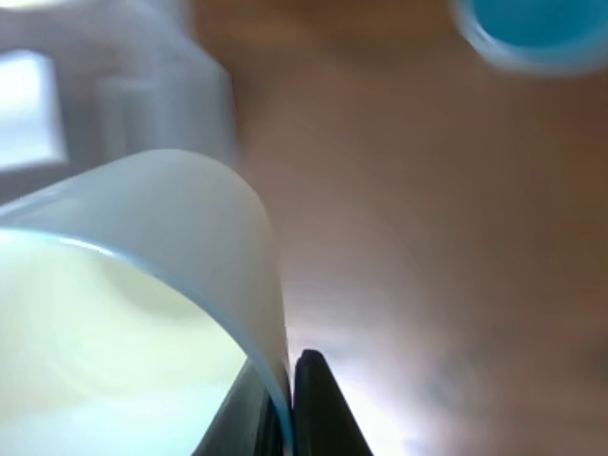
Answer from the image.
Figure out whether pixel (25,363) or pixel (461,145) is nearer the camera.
Pixel (25,363), by the look of it.

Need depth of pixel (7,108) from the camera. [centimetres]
That's 34.2 centimeters.

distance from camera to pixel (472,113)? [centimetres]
Around 29.8 centimeters.

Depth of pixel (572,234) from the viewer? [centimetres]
That's 30.0 centimeters.

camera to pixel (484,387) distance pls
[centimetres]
That's 32.1 centimeters.

